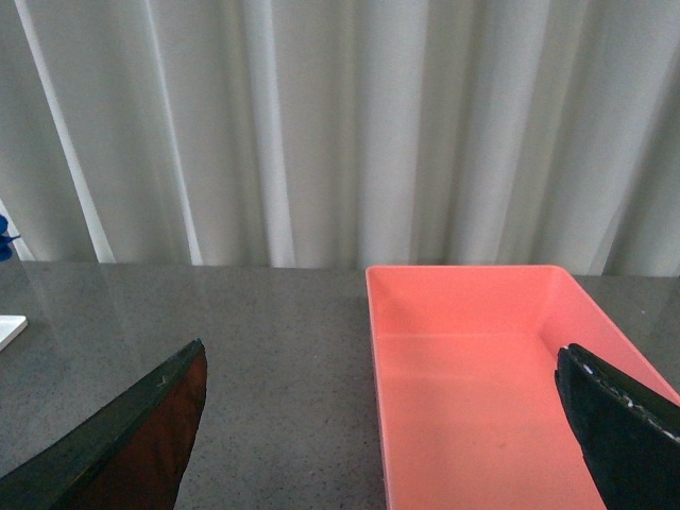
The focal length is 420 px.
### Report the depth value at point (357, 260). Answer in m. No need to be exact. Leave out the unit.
0.72

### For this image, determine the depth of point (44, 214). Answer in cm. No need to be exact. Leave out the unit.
71

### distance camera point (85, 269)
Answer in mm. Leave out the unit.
719

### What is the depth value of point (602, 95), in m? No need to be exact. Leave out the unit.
0.56

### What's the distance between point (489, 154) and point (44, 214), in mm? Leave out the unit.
727

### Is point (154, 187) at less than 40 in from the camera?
yes

